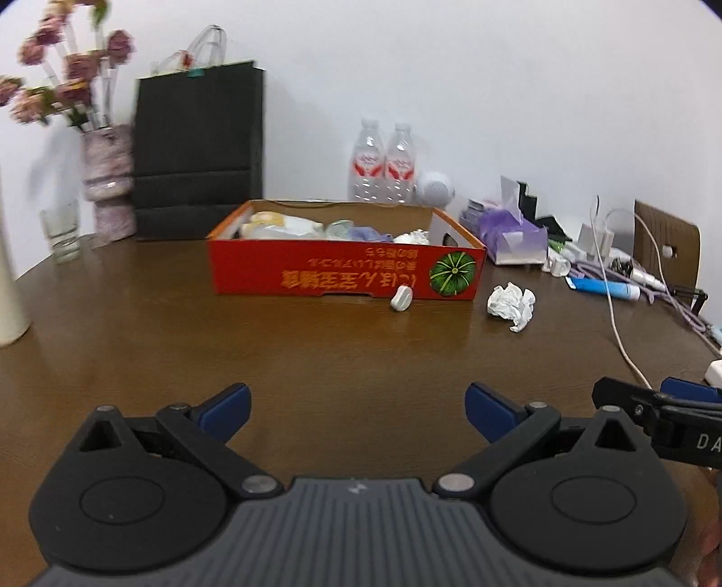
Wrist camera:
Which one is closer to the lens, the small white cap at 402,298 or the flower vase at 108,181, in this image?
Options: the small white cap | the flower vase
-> the small white cap
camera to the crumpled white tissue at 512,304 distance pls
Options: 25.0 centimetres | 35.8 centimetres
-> 35.8 centimetres
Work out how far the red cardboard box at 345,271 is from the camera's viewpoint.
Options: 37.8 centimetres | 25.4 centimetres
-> 37.8 centimetres
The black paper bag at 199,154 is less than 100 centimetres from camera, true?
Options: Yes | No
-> Yes
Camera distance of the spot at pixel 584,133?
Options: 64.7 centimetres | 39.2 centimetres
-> 64.7 centimetres
